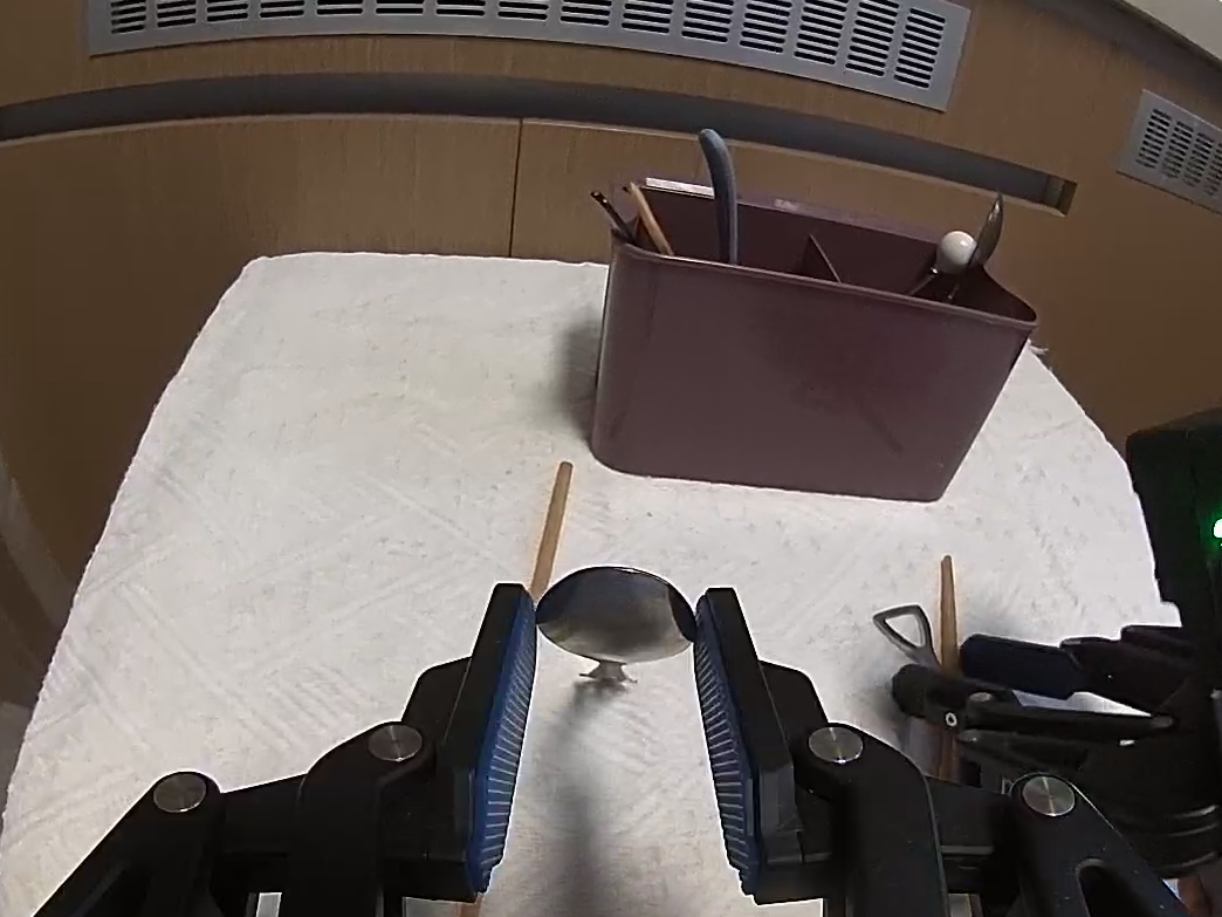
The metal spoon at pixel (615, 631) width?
0.025 m
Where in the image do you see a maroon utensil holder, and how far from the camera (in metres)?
(796, 374), 0.283 m
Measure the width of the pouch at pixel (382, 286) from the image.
Pouch not found
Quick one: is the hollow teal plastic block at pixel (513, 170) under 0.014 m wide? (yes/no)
No hollow teal plastic block in view
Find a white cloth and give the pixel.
(328, 491)
